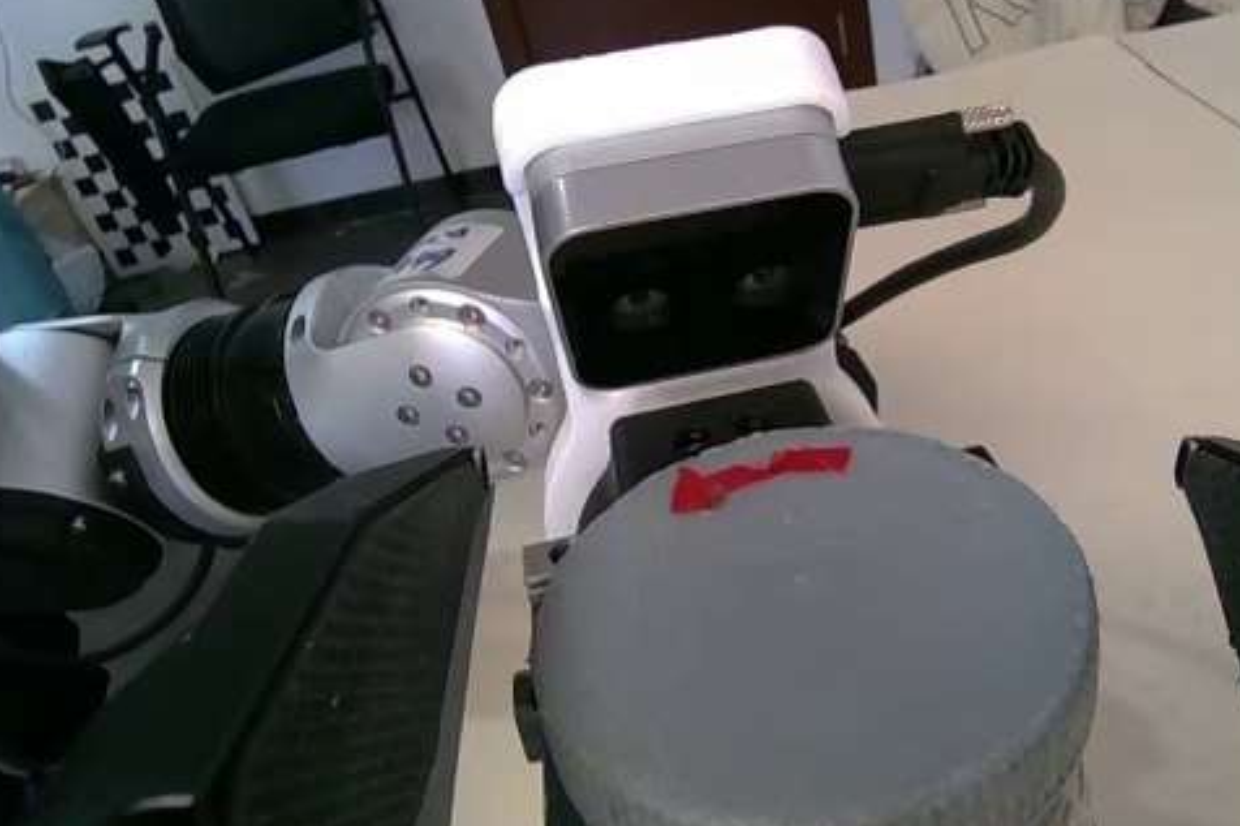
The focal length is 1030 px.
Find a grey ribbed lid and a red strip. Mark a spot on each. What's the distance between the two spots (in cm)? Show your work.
Grey ribbed lid: pixel (816, 686), depth ≈ 7.6 cm
Red strip: pixel (702, 491), depth ≈ 9.5 cm
Offset in the image plane ≈ 1.6 cm
Depth offset = 9.5 - 7.6 = 1.9 cm
Distance = √(offset in the image plane² + depth offset²) = √(1.6² + 1.9²) = 2.5 cm
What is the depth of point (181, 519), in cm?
27.3
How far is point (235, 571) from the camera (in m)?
0.07
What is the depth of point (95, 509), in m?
0.27
